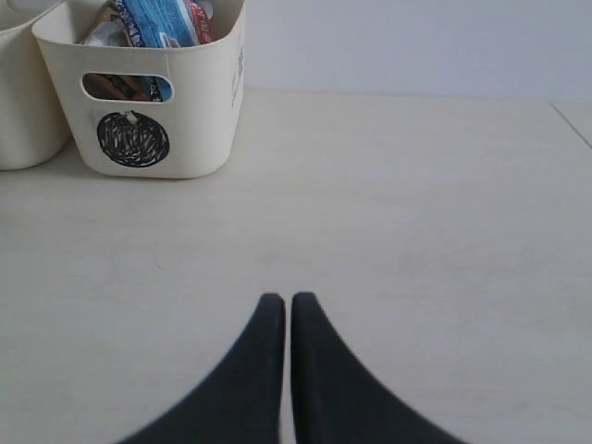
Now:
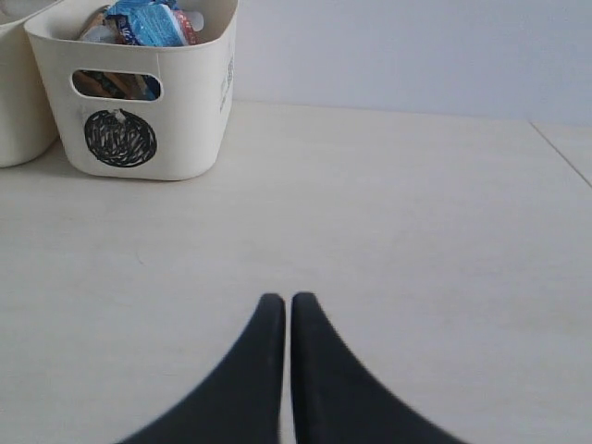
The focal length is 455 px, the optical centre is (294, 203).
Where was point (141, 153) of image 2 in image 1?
[154, 153]
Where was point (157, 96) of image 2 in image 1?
[168, 97]
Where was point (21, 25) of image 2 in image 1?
[29, 28]
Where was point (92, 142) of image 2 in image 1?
[105, 144]
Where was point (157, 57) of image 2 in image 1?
[167, 59]
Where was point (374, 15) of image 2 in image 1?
out of view
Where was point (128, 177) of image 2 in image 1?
[142, 176]
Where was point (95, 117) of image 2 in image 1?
[107, 120]
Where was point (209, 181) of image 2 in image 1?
[222, 178]
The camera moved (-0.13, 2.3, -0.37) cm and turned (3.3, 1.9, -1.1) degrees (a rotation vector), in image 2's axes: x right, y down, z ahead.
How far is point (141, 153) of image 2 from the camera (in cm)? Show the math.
Same point in image 1: (154, 153)
Lens distortion: small
With the camera's turn undone = (154, 153) rotated by (-3.3, -1.9, 1.1) degrees = (139, 176)
Shift in y = 176 - 153 = 23 px
Pixels from centre = 176 - 203 = -27 px
Depth = (focal length × move down - pixels from centre × move ahead) / shift = (455 × 2.3 - (-27) × (-0.37)) / 23 = (1046.5 - 9.99) / 23 = 1036.51 / 23 = 45.1 cm
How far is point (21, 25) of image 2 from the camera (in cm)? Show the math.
Same point in image 1: (29, 28)
Lens distortion: small
With the camera's turn undone = (29, 28) rotated by (-3.3, -1.9, 1.1) degrees = (17, 49)
Shift in y = 49 - 25 = 24 px
Pixels from centre = 49 - 203 = -154 px
Depth = (focal length × move down - pixels from centre × move ahead) / shift = (455 × 2.3 - (-154) × (-0.37)) / 24 = (1046.5 - 56.98) / 24 = 989.52 / 24 = 41.2 cm
